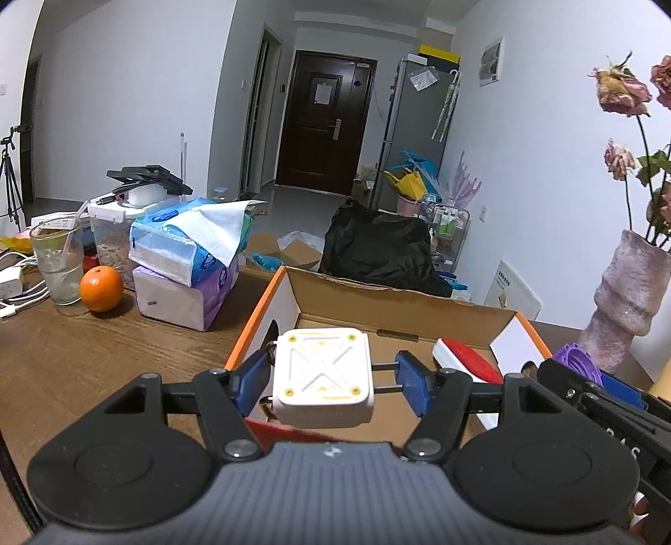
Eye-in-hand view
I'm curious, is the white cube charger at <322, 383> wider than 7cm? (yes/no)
no
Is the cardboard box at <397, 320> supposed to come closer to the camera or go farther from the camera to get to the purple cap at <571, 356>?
closer
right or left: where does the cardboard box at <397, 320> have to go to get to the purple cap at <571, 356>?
right
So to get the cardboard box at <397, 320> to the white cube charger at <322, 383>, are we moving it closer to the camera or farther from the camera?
closer
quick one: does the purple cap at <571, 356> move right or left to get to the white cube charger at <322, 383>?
left
